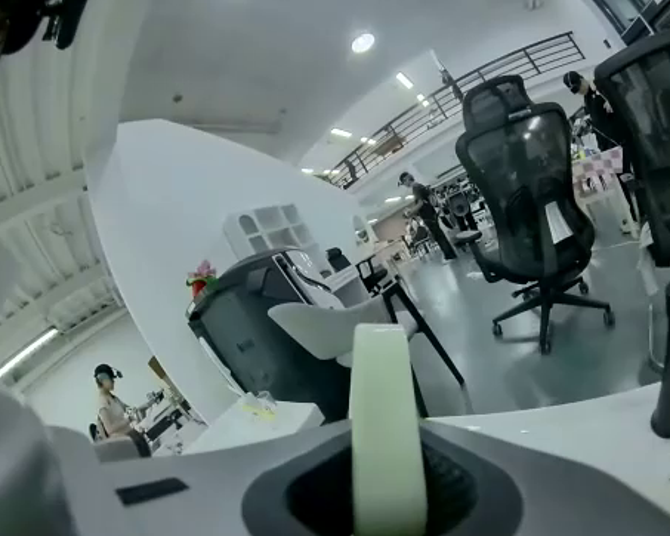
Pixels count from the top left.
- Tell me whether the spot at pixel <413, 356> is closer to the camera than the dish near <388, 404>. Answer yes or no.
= No
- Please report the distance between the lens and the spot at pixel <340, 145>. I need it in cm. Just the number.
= 680
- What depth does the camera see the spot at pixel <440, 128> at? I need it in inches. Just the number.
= 179
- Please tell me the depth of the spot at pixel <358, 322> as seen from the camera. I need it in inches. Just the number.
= 28
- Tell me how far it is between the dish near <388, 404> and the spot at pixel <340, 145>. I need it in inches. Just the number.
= 305
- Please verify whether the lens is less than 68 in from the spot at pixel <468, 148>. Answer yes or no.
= Yes
